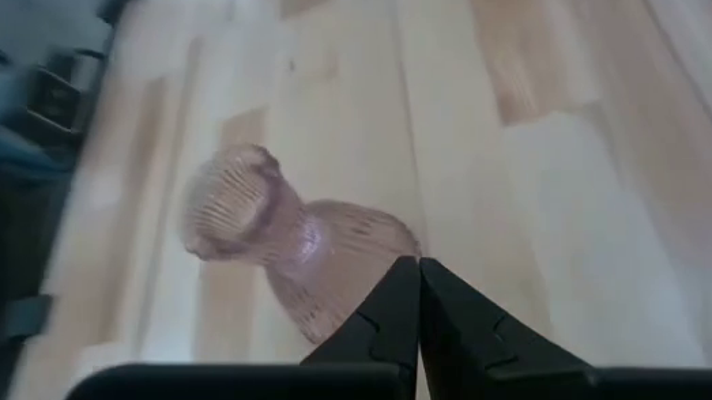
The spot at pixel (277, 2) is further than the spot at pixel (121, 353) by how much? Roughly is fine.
It's 0.08m deeper.
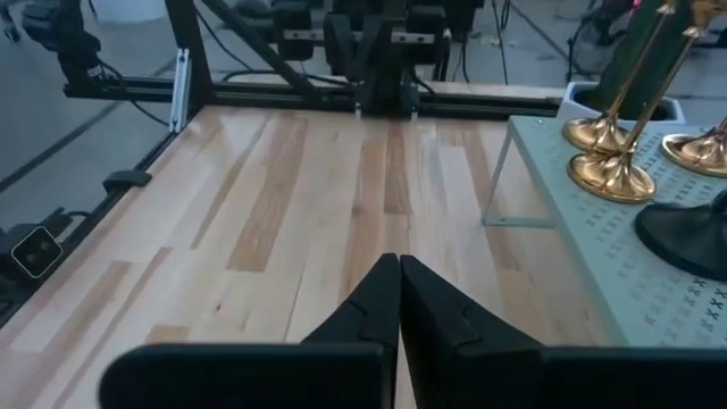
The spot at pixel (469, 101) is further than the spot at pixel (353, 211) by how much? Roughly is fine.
It's 0.24m deeper.
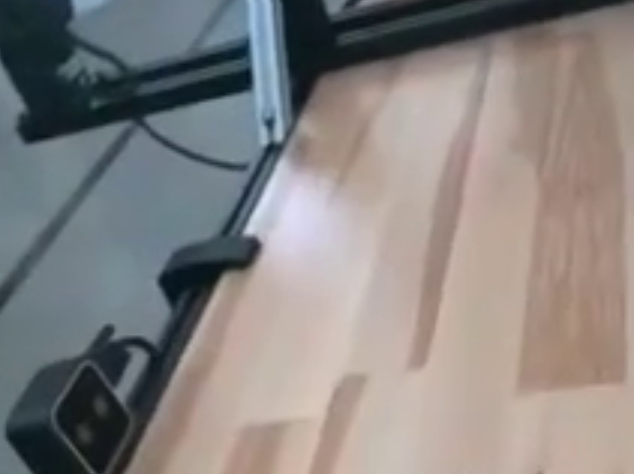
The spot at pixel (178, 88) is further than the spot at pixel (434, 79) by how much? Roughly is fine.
It's 0.12m deeper.
